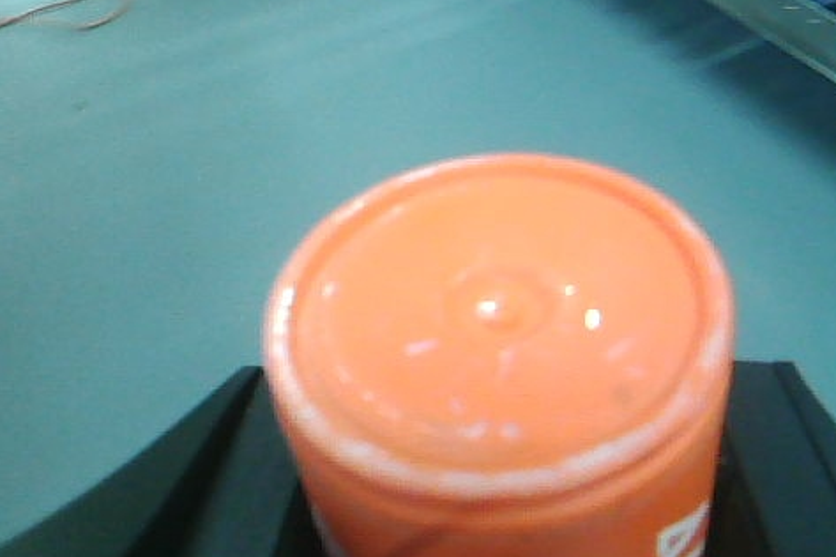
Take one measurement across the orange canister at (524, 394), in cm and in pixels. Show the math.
True size ~ 4.8 cm
Edge pixels: (273, 394), (729, 394)
Size in pixels = 729 - 273 = 456 px
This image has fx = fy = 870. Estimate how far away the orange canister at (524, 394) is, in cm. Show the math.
Depth = focal length * true size / size in pixels = 870 * 4.8 / 456 = 9.2 cm
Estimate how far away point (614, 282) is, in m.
0.10
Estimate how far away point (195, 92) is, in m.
2.01
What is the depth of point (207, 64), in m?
2.09
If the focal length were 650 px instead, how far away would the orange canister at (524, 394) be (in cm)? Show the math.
Depth = focal length * true size / size in pixels = 650 * 4.8 / 456 = 6.8 cm
